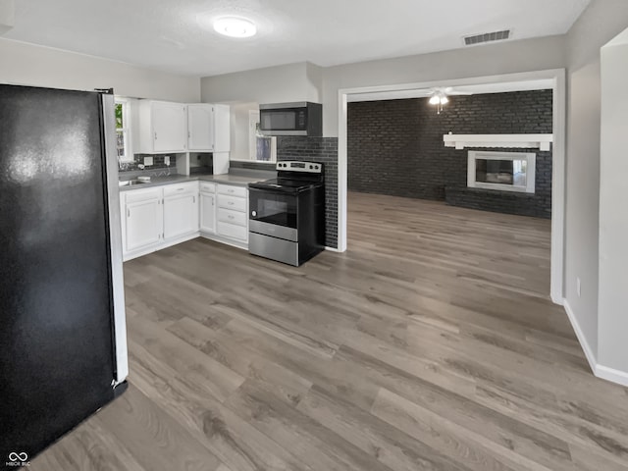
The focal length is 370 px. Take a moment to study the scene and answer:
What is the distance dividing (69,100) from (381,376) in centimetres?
224

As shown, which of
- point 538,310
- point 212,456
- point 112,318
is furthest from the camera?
point 538,310

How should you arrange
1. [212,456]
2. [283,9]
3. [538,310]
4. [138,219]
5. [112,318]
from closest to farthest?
[212,456] < [112,318] < [283,9] < [538,310] < [138,219]

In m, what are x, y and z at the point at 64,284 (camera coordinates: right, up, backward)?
(-1.19, -0.23, -1.76)

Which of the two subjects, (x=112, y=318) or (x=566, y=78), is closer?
(x=112, y=318)

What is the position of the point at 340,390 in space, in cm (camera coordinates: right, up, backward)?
(16, -91, -219)

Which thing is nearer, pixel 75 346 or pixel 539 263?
pixel 75 346

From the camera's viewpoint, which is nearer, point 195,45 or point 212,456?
point 212,456

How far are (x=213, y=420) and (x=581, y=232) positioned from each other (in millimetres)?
2786

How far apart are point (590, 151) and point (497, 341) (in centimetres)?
146

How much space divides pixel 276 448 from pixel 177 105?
4.67 metres

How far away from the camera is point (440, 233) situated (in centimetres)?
601

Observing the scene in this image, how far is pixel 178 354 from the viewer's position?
2.53 meters

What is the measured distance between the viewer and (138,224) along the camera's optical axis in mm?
4457

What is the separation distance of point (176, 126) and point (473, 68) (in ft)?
12.4

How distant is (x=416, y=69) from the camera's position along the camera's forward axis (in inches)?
156

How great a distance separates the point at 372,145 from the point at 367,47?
6173 mm

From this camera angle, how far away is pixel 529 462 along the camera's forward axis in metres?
1.67

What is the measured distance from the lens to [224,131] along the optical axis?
5559 millimetres

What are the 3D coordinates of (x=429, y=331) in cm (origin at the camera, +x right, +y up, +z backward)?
(90, -75, -290)

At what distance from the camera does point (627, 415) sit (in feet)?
6.43

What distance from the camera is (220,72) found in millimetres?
5074

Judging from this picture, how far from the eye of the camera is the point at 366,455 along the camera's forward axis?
1.72 metres
